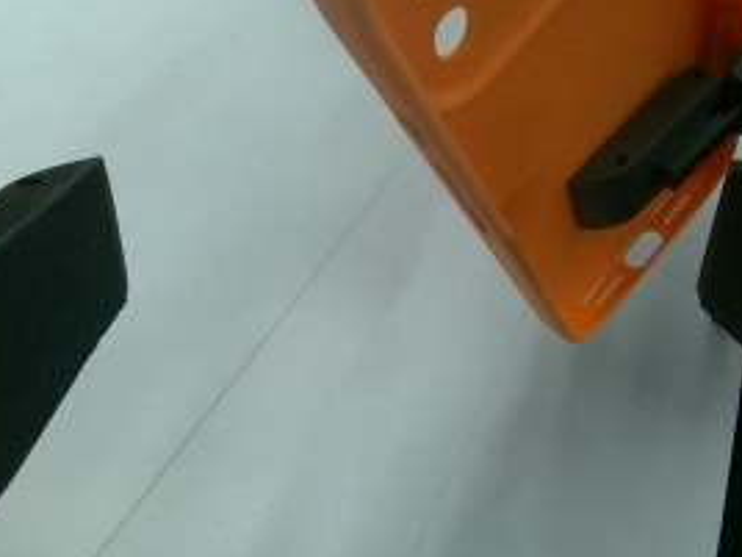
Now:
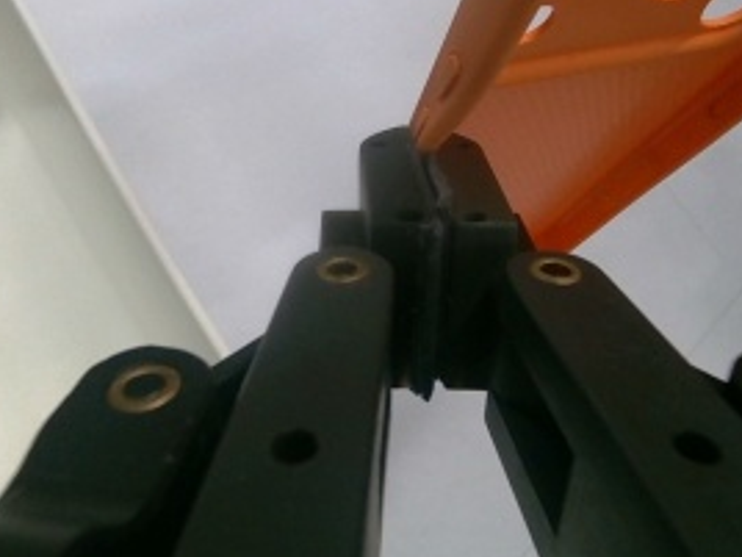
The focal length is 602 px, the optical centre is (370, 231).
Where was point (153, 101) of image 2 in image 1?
out of view
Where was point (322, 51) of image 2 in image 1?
out of view
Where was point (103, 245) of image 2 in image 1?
out of view
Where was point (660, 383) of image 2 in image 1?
on the gripper
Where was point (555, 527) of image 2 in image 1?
on the gripper
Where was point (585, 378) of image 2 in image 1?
on the gripper
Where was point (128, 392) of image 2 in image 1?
on the gripper
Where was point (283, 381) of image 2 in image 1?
on the gripper
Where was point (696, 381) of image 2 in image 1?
on the gripper
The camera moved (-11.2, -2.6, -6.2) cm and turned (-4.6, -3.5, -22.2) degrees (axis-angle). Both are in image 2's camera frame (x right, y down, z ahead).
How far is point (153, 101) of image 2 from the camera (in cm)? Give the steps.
In image 1: out of view, so can't triangulate
Depth: about 28.5 cm
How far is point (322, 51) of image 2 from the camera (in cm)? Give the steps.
In image 1: out of view, so can't triangulate
Depth: about 33.4 cm
